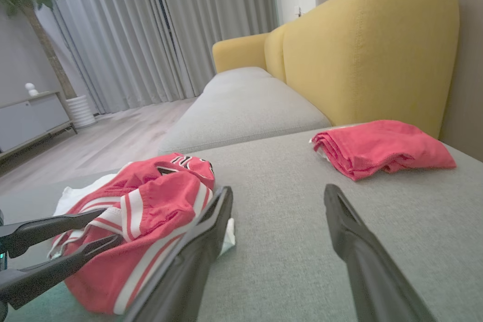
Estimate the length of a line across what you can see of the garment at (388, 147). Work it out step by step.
Real size ≈ 15.9 cm
Endpoints: (326, 156), (438, 141)
Size in pixels = √((438 − 326)² + (156 − 141)²) = 113 px
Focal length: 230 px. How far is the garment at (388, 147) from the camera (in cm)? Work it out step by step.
Depth = focal length × real size / size in pixels = 230 × 15.9 / 113 = 32.4 cm
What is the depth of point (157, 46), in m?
3.14
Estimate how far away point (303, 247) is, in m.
0.22
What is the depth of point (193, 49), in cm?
322.9
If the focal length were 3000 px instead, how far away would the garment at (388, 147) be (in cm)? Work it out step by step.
Depth = focal length × real size / size in pixels = 3000 × 15.9 / 113 = 422.1 cm
